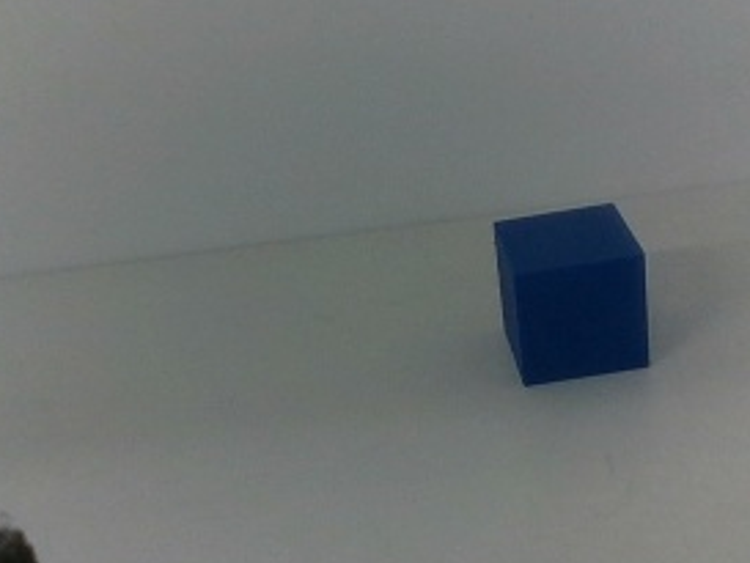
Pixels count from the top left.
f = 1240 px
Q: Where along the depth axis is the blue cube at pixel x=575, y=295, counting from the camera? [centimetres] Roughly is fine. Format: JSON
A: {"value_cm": 47}
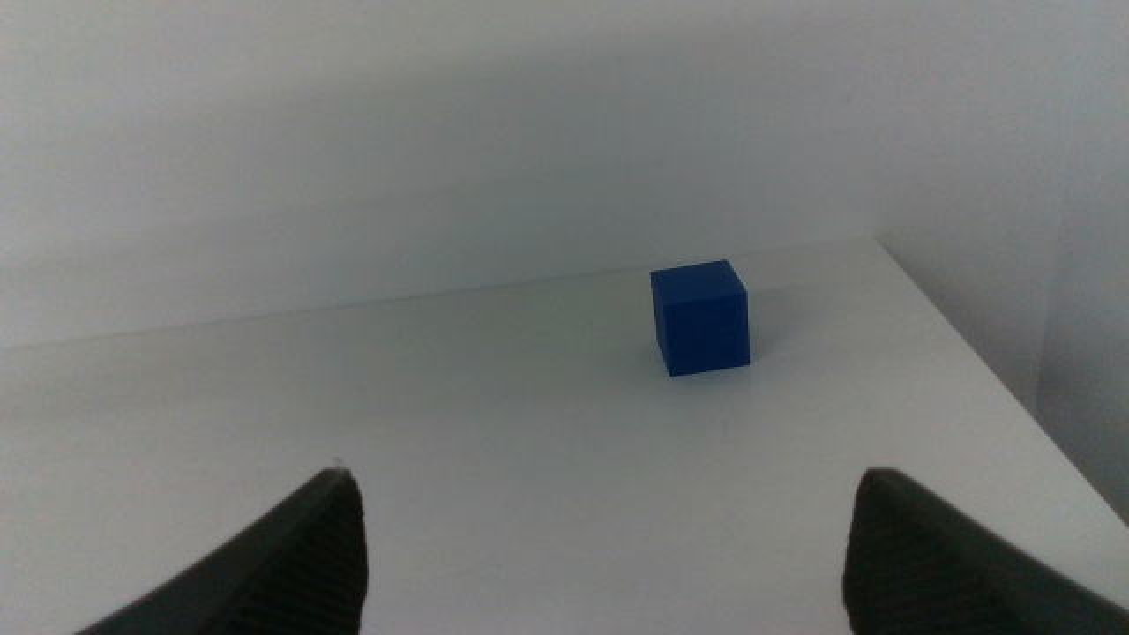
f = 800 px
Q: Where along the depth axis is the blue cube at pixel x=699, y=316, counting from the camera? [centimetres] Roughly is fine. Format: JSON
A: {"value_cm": 47}
